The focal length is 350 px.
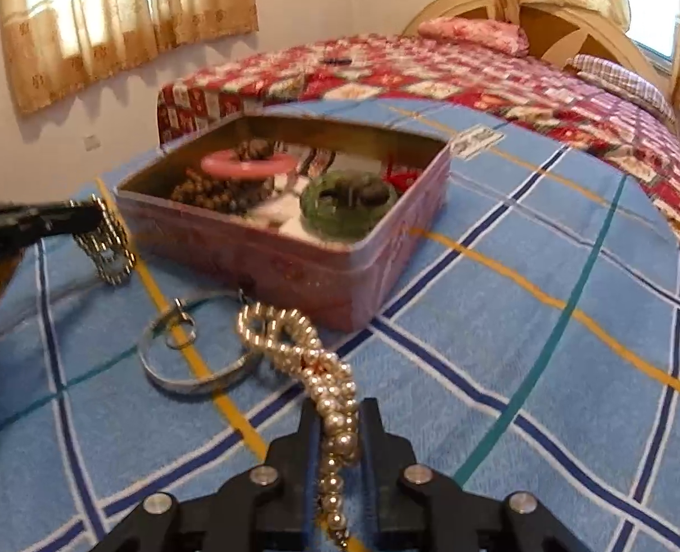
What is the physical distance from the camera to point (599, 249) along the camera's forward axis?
0.195 m

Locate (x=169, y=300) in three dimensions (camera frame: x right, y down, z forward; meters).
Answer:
(-0.100, 0.012, 0.184)

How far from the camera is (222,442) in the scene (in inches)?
4.82

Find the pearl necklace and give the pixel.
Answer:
[313, 357]

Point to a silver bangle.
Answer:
(194, 354)

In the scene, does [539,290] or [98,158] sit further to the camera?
[98,158]

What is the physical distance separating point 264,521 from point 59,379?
6.23 inches

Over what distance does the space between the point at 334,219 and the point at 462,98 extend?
0.413m

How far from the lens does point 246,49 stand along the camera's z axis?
6.099ft

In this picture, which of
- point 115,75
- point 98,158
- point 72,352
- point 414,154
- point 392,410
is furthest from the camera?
point 98,158

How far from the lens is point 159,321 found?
0.170m

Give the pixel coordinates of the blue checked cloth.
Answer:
(543,332)

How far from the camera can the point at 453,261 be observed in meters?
0.193

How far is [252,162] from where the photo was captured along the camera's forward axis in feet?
0.783

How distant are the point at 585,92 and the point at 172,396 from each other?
1442mm

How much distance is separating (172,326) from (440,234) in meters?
0.169

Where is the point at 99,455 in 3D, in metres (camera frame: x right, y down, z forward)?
(-0.106, 0.074, 0.108)

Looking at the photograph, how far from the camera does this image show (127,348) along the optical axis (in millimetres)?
158

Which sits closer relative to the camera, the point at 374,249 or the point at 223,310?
the point at 374,249

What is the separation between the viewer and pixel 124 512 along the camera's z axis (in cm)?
9.0

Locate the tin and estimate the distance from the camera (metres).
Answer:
[290,270], 0.150 metres
